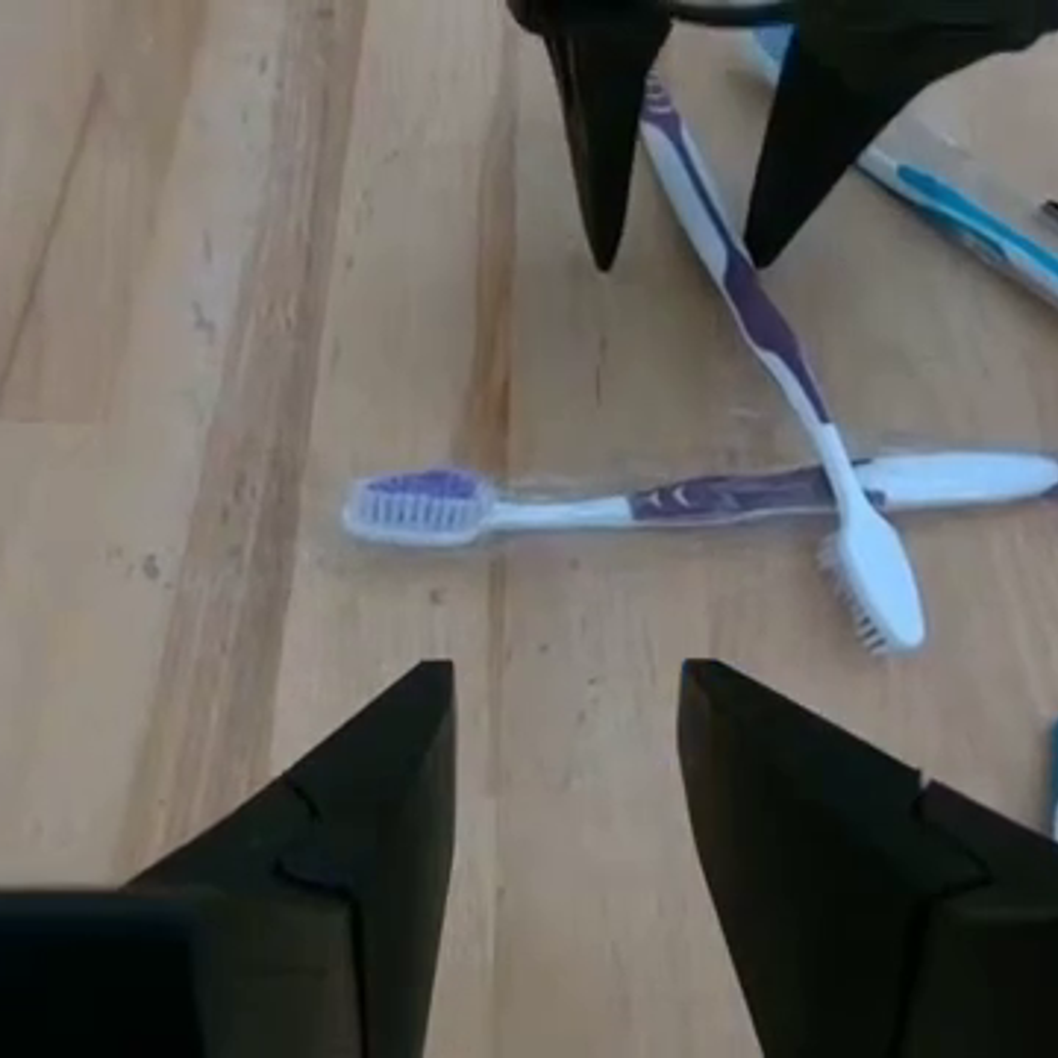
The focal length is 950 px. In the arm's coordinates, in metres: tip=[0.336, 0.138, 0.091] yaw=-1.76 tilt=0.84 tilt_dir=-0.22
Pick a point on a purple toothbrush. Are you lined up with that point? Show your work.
Purple toothbrush: at (765, 336)
Where the gripper would land if lowered vertically: (510, 838)
Gap right in the picture ~ 0.068 m
Gap up in the picture ~ 0.127 m
Picture right, in the arm's axes = (cos(yaw), sin(yaw)) = (cos(-1.76), sin(-1.76)) = (-0.188, -0.982)
Picture up, in the arm's axes = (-sin(yaw), cos(yaw)) = (0.982, -0.188)
Move = gap right * picture right + gap up * picture up = 0.068 * (-0.188, -0.982) + 0.127 * (0.982, -0.188) = (0.112, -0.091) m
New position = tip + move = (0.336, 0.138) + (0.112, -0.091) = (0.448, 0.047) m
Length of the move = sqrt(0.112**2 + (-0.091)**2) = 0.144 m
Lined up (within 0.02 m)? 0.144 >= 0.02, so no
